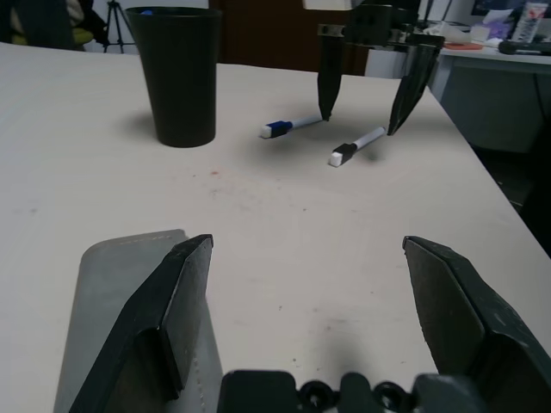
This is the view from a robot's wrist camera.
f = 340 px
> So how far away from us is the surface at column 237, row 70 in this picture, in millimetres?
591mm
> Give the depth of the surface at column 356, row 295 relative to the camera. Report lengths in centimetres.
18.6cm
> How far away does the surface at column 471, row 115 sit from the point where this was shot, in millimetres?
1635mm
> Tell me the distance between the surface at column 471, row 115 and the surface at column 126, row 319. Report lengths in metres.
1.907m
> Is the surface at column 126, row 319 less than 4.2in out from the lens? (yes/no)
yes
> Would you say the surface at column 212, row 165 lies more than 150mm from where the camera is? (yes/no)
yes
